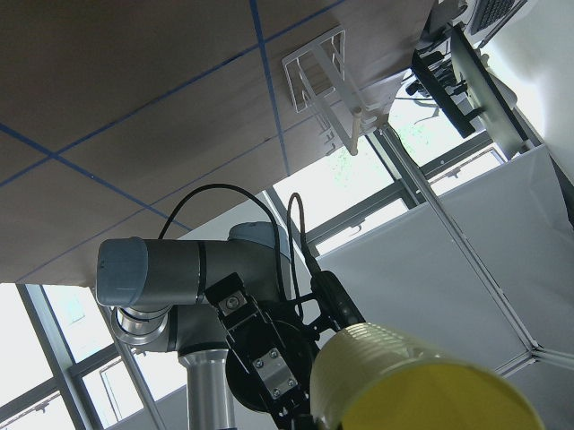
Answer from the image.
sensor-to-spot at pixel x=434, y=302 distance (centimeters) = 258.1
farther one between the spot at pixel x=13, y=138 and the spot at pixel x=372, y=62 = spot at pixel x=372, y=62
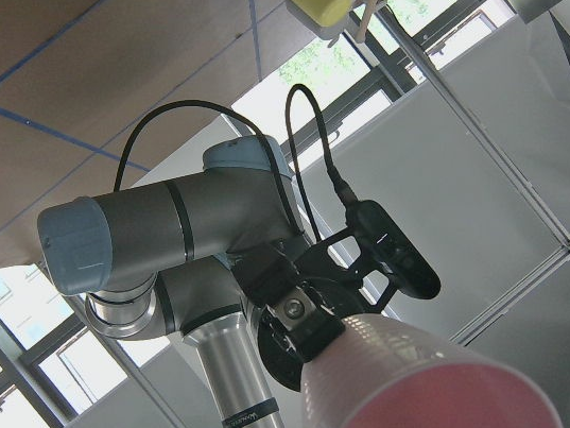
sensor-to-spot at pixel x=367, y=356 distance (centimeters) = 15.8
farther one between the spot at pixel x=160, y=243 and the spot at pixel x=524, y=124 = spot at pixel x=524, y=124
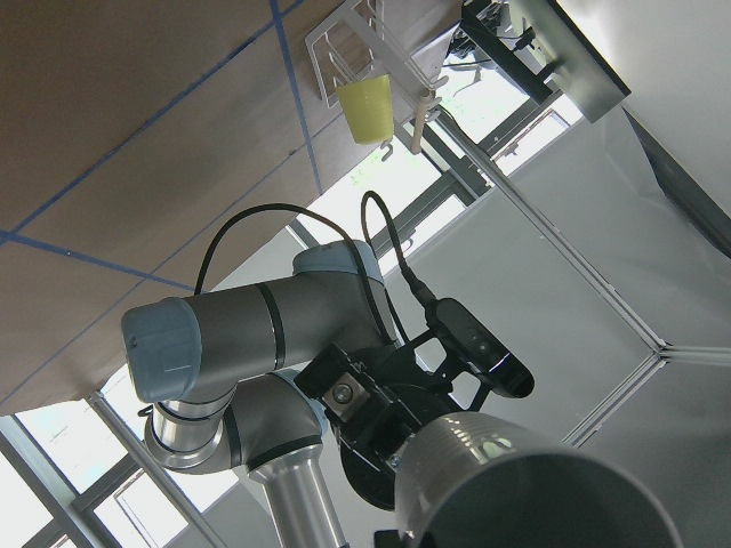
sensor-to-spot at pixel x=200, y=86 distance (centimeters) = 62.8
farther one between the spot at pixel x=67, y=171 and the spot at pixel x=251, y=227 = spot at pixel x=251, y=227
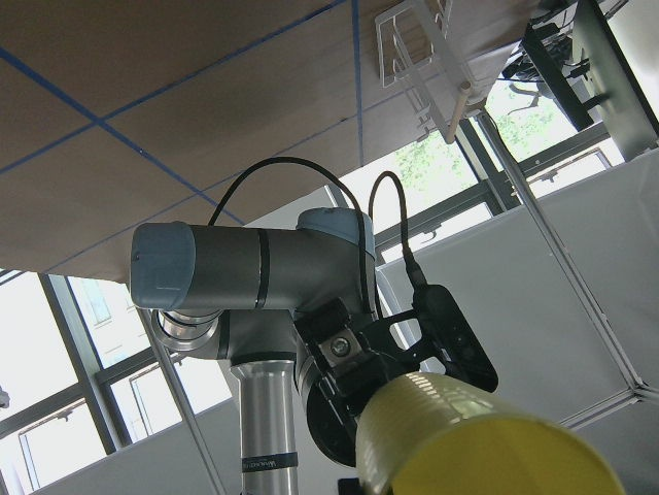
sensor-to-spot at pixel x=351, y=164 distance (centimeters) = 138.2
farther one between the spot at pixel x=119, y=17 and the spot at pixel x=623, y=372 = spot at pixel x=623, y=372
